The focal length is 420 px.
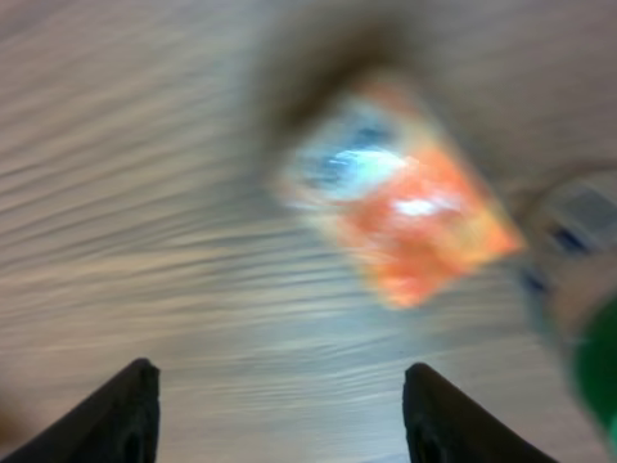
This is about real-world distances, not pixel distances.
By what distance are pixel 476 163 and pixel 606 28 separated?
5.7 centimetres

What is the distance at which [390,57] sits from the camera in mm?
144

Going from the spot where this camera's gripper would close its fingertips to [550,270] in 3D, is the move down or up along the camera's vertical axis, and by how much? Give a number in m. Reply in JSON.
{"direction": "up", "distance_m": 0.022}

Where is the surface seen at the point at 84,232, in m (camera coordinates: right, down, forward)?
(-0.101, 0.000, 0.184)

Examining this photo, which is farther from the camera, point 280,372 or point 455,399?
point 280,372

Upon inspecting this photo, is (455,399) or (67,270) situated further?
(67,270)

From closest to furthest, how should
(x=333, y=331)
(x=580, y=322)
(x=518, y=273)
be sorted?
(x=580, y=322)
(x=518, y=273)
(x=333, y=331)

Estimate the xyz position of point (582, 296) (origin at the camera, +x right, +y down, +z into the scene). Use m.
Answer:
(0.078, 0.018, 0.121)

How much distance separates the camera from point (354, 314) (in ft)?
0.648

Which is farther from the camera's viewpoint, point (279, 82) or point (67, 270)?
point (67, 270)

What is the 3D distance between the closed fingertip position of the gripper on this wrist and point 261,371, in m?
0.131

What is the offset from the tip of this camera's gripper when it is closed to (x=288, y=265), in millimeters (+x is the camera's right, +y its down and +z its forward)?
(-5, -19, 92)

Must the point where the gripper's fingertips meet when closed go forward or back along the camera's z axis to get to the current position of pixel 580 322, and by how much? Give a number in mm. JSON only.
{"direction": "forward", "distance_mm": 24}

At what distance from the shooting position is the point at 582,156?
0.157 meters

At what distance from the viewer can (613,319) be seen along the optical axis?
11.0 cm

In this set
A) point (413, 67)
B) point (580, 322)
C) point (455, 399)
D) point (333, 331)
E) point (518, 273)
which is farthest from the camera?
point (333, 331)

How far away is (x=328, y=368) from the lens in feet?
0.704

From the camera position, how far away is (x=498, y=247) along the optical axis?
14.2 cm

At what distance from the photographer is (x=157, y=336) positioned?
0.211 meters

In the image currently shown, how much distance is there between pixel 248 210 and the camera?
17.5cm

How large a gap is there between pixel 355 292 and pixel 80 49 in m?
0.147

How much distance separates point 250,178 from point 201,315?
7.8 cm

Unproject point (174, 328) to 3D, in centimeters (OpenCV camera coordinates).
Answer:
(-6.8, 4.9, 20.8)

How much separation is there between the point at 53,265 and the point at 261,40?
0.470ft

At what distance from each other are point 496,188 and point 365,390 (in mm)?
123

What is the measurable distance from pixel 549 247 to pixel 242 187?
114mm

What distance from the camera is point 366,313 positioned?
19.7 centimetres
